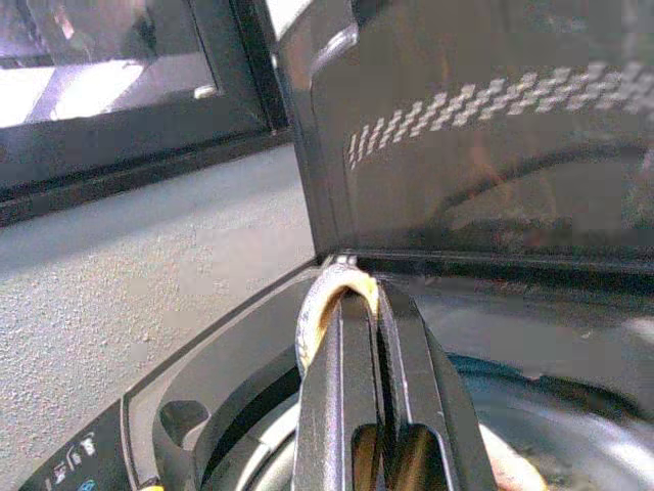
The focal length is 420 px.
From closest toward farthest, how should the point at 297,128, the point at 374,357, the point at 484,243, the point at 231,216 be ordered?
1. the point at 374,357
2. the point at 484,243
3. the point at 297,128
4. the point at 231,216

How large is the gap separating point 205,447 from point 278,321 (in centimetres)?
14.8

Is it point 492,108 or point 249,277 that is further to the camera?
point 249,277

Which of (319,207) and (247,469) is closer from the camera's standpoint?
(247,469)

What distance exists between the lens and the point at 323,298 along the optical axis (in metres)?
0.099

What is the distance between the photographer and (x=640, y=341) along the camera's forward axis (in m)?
0.271

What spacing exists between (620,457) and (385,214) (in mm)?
294

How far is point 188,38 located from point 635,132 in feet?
1.990

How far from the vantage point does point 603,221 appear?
30.4 centimetres

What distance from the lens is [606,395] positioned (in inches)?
13.24

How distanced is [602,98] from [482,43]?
3.64 inches

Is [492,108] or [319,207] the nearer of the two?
[492,108]

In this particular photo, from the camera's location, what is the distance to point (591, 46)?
26.7 centimetres

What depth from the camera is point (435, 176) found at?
0.392m

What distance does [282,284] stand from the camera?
49.2 cm

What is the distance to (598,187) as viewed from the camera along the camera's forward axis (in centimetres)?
29.8

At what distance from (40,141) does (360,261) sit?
1.309 feet

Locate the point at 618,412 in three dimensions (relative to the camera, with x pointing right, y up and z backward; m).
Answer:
(0.240, -0.142, -0.338)

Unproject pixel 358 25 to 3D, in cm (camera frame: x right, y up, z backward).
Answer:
(2.9, 19.6, -37.7)

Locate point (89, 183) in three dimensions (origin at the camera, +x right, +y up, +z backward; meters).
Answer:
(-0.287, 0.067, -0.498)

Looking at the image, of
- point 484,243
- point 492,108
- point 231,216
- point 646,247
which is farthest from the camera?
point 231,216

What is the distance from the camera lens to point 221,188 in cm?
62.8

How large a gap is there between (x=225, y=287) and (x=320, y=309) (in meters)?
0.558
